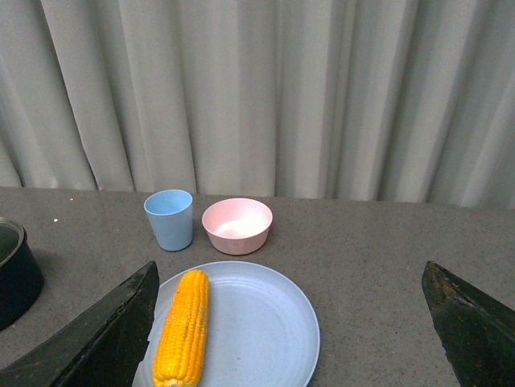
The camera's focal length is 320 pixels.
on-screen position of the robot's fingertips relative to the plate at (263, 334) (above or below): Above
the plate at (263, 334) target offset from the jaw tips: Left: 0.2 cm; down: 27.2 cm; forward: 18.0 cm
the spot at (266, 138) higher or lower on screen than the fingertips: Higher
